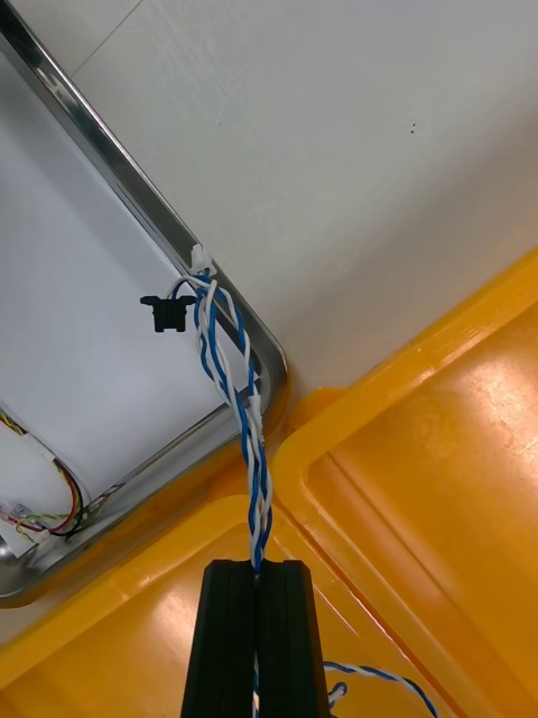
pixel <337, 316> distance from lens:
10.0 inches
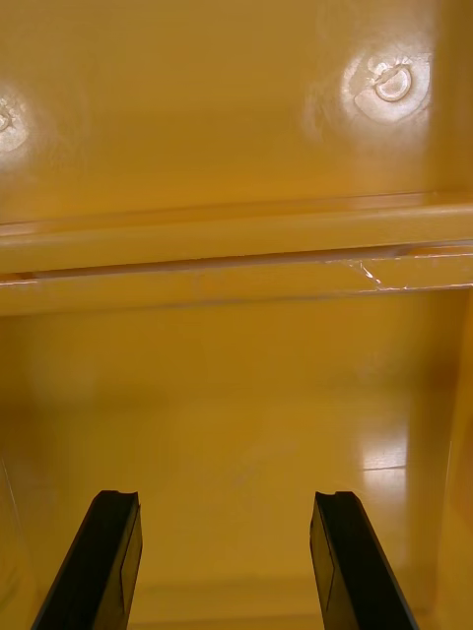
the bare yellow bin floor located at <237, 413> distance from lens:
9.9 inches
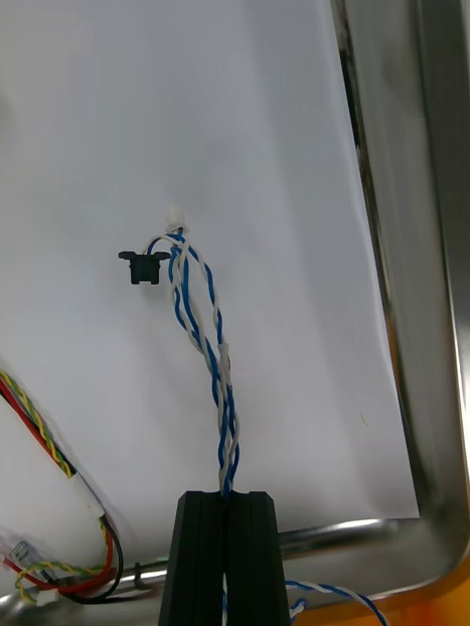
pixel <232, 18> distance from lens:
4.7 inches
